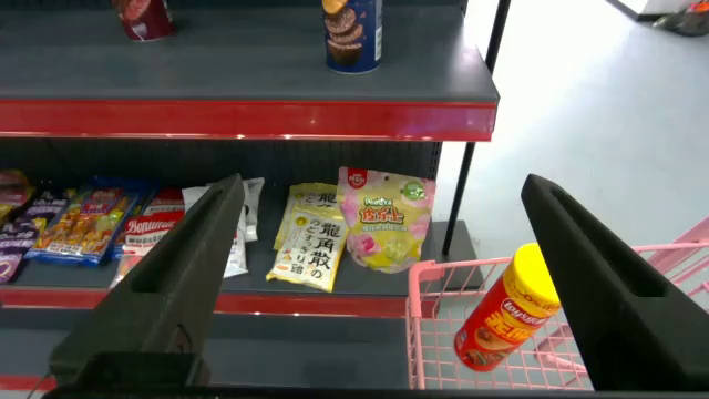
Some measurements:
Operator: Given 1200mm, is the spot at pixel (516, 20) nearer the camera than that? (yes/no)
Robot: No
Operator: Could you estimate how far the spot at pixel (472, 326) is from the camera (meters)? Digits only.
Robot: 0.460
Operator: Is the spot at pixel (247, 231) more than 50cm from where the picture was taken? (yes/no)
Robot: Yes
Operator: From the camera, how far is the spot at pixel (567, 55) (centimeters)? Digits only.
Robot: 262.4
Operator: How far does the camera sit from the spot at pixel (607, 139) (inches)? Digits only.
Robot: 76.9
